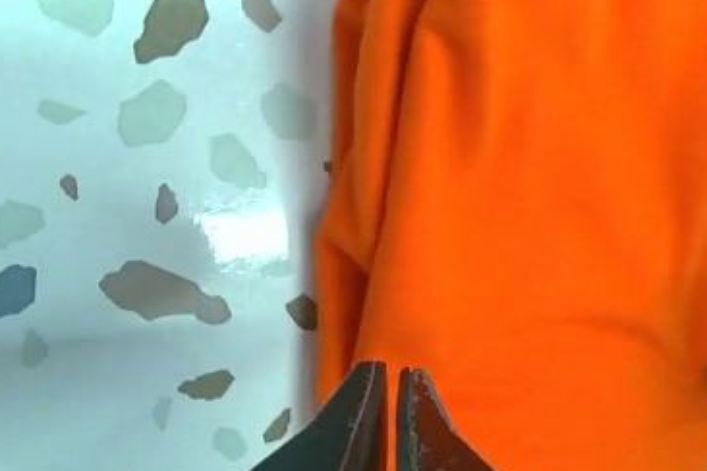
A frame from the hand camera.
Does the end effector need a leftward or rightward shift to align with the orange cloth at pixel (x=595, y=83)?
Easy: right.
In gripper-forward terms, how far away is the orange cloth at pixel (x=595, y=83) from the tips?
Approx. 75 mm.
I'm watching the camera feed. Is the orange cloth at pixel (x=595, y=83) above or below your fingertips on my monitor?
In the shot, the orange cloth at pixel (x=595, y=83) is above the fingertips.
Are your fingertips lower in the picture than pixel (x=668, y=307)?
Yes.
